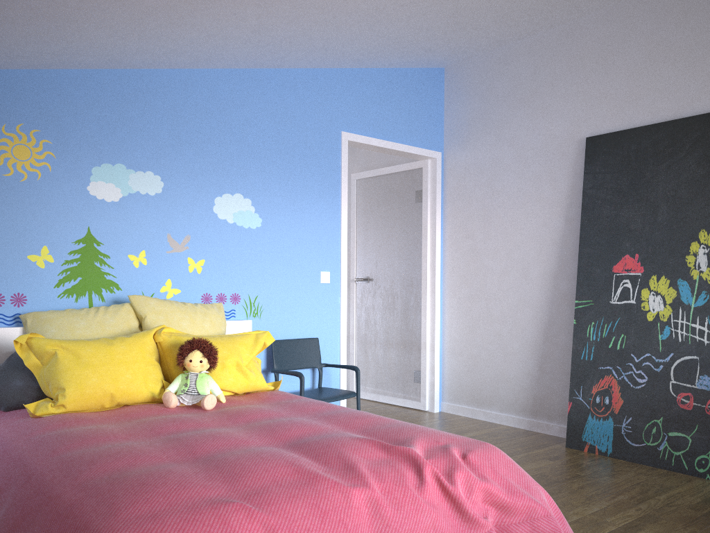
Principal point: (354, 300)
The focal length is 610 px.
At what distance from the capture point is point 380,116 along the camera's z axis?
460cm

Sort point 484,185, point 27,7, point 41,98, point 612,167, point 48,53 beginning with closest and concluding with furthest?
point 27,7 → point 48,53 → point 41,98 → point 612,167 → point 484,185

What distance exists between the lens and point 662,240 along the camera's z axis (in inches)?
141

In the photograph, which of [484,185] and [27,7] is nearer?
[27,7]

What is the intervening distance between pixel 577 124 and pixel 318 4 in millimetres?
2078

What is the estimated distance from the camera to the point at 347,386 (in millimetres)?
6049

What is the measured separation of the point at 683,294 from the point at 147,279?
3045 millimetres

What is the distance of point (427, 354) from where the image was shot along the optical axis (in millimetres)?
5059

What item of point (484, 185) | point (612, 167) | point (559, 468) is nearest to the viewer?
point (559, 468)

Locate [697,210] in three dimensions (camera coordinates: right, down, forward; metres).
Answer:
(1.93, -0.50, 3.45)

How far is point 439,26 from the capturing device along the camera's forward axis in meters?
3.69

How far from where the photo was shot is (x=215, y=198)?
148 inches

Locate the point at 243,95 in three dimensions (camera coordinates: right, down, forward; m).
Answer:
(-0.70, -1.29, 3.88)

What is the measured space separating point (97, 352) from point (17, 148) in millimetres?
1188

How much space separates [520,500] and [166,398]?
1559 millimetres

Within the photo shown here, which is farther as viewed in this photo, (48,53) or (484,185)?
(484,185)

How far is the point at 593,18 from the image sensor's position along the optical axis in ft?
13.2

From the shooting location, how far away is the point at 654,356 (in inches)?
140

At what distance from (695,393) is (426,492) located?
2.20 m

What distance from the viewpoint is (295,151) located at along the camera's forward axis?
413 cm

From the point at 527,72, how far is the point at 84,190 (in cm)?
310

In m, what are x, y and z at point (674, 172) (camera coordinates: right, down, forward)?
(1.86, -0.74, 3.57)

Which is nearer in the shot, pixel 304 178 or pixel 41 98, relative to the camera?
pixel 41 98
